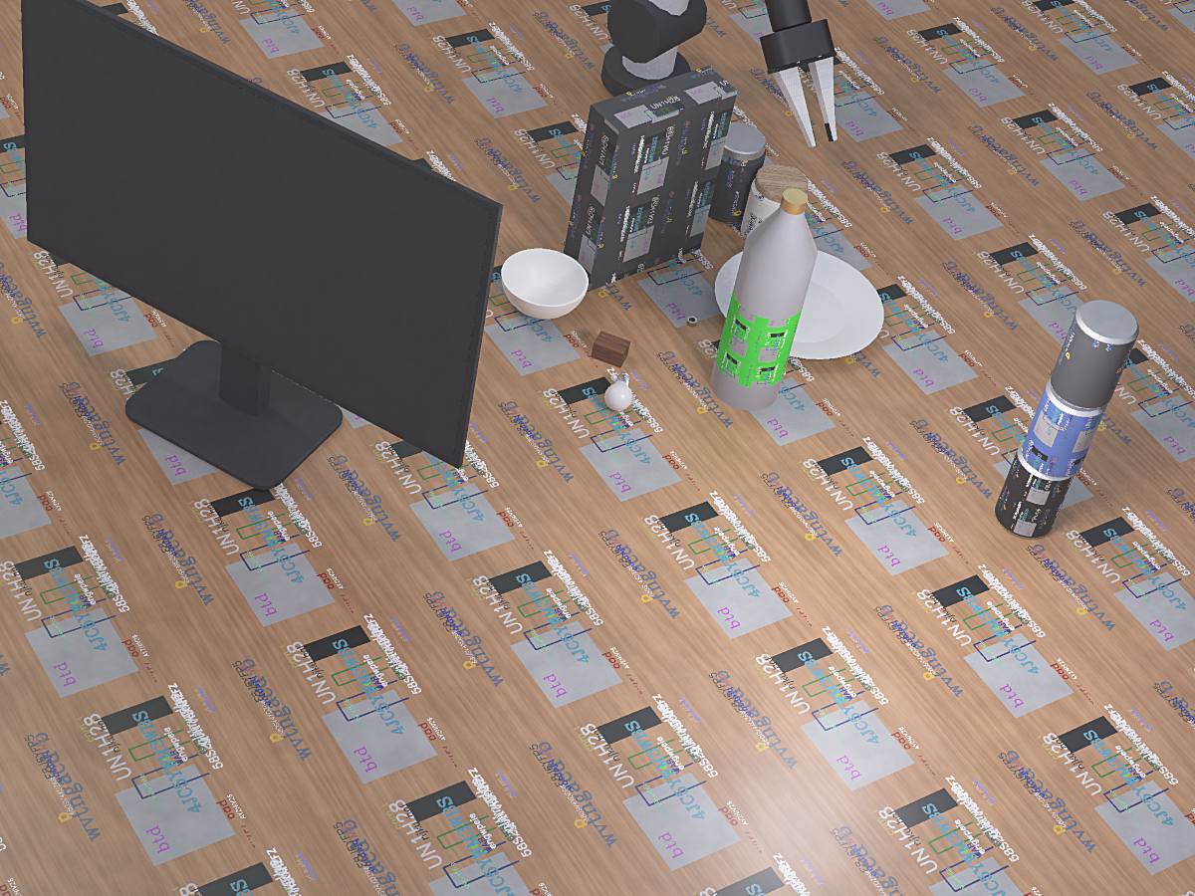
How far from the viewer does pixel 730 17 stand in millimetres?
3556

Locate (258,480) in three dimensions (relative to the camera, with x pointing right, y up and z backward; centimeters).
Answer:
(-39.4, -3.8, -270.8)

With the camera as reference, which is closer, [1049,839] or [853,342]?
[1049,839]

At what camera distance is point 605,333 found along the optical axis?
116.52 inches

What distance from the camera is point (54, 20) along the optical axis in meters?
2.55

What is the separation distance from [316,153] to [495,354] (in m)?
0.54

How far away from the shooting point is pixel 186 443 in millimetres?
2732

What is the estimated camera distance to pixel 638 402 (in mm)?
2914

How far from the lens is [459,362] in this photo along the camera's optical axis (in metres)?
2.53

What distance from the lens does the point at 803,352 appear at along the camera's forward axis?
300.5 centimetres

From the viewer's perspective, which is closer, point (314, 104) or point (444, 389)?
point (444, 389)

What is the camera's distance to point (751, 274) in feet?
9.18

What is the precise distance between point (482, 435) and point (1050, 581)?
0.71m

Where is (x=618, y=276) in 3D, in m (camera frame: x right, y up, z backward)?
(0.028, 0.226, -3.070)

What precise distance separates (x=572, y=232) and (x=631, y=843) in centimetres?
91.7

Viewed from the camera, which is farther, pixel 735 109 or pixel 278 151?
pixel 735 109

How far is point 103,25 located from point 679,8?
1.01 meters
